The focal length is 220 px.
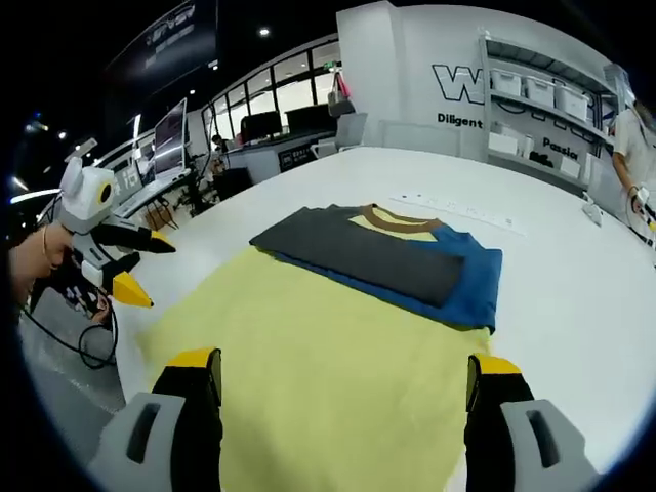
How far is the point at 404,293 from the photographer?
21.7 cm

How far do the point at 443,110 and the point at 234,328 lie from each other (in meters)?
2.671

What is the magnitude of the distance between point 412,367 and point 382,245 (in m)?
0.173

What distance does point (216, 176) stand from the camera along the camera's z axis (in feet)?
7.602

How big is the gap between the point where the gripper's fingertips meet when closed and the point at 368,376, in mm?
51

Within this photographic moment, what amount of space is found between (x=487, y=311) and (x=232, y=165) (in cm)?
291.3

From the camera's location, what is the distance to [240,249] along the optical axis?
13.19 inches

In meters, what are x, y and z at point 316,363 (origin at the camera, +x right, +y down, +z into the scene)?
(-0.021, 0.092, 0.169)

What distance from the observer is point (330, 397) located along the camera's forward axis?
5.64 inches

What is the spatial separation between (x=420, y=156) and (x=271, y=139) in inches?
85.22

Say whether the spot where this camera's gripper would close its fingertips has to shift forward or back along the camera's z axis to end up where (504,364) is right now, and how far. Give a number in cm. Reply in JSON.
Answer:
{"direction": "back", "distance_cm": 6.1}

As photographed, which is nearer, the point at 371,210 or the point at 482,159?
the point at 371,210

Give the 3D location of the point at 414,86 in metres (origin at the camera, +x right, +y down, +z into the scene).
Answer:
(0.842, -1.933, 1.783)

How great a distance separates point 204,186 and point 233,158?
1842 mm

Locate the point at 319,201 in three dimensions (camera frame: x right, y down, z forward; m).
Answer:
(-0.046, -0.120, 0.457)

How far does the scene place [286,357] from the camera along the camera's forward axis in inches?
6.92

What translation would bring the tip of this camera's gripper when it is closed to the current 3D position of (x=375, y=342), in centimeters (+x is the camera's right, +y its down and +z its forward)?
(2.0, 2.1, 5.3)

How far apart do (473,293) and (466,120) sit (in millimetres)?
2500

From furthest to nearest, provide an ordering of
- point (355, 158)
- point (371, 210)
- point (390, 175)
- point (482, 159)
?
point (482, 159) → point (355, 158) → point (390, 175) → point (371, 210)

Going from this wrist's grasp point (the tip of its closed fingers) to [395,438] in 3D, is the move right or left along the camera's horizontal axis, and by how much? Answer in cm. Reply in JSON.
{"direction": "right", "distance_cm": 2.7}

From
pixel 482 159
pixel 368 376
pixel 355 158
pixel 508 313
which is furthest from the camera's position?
pixel 482 159

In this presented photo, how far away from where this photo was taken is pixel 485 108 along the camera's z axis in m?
1.182

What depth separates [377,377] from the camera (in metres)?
0.153

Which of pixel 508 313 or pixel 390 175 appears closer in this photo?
pixel 508 313

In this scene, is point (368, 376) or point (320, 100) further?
point (320, 100)

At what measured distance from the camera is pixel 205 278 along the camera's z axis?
280 millimetres

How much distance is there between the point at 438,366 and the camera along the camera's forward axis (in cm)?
15.1
